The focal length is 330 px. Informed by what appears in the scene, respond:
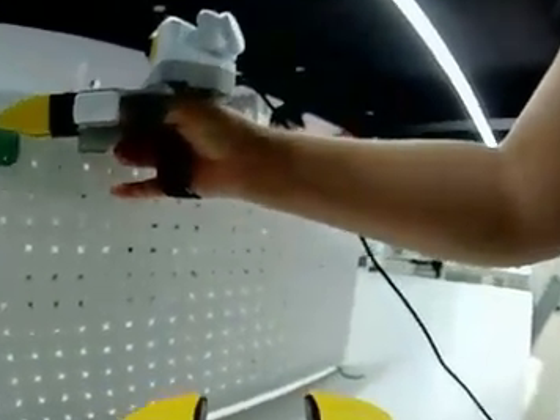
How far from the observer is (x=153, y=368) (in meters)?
0.32

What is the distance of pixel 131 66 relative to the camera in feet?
8.46

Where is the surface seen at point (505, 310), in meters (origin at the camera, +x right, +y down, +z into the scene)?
(0.919, 0.374, 1.076)

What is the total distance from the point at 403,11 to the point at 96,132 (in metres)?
2.45

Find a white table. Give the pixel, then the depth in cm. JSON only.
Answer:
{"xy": [434, 389], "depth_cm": 48.5}

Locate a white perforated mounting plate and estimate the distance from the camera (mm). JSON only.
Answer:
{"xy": [104, 279], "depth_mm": 285}

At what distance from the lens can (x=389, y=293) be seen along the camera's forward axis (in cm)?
136.8

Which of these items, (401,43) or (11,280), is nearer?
(11,280)

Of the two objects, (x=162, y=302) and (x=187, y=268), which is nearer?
(x=162, y=302)

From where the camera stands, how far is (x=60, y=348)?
0.812 ft

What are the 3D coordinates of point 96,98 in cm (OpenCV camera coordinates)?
(-11.7, -7.6, 18.7)

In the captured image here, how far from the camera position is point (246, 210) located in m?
0.41

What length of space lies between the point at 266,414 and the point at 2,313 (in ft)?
1.18

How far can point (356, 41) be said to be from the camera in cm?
285.2

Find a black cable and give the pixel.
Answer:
(430, 340)

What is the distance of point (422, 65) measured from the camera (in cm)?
316.6

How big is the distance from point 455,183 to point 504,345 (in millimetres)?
782

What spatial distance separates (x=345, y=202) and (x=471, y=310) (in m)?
1.18

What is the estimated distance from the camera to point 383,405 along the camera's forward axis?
43.7 cm

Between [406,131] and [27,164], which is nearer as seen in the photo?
[27,164]
